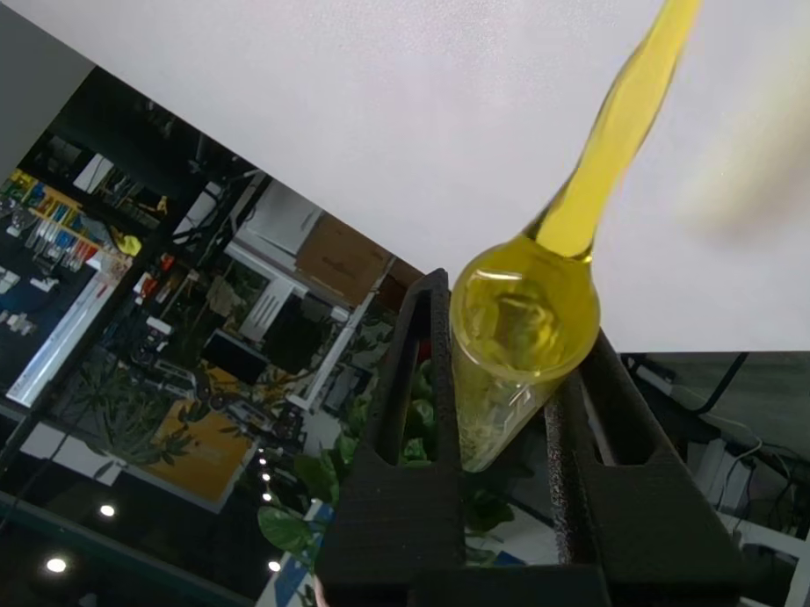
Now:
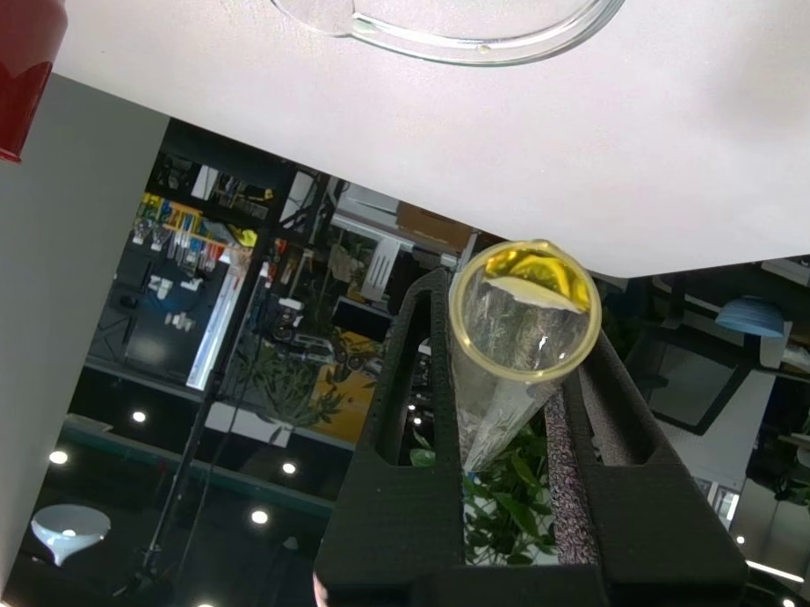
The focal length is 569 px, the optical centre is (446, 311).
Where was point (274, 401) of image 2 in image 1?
[111, 431]
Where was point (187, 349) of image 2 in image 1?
[17, 355]
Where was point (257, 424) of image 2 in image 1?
[85, 455]
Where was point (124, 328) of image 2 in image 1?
out of view
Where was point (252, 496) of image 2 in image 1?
[53, 539]
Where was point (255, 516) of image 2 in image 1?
[51, 562]
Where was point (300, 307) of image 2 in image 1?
[169, 331]
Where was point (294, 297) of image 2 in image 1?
[165, 320]
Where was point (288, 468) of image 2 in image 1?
[107, 510]
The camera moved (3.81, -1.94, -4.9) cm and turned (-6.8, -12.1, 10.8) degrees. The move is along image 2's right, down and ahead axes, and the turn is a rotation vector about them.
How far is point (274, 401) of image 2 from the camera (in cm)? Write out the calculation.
In image 1: (111, 431)
Lens distortion: small
Without the rotation = (111, 431) rotated by (6.8, 12.1, -10.8) degrees = (280, 398)
Parallax in x = 280 - 274 = 6 px, too small to triangulate
Estimated depth ≈ 382.3 cm
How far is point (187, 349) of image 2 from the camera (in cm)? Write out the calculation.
In image 1: (17, 355)
Lens distortion: small
Without the rotation = (17, 355) rotated by (6.8, 12.1, -10.8) degrees = (191, 346)
Parallax in x = 191 - 187 = 4 px, too small to triangulate
Estimated depth ≈ 401.7 cm
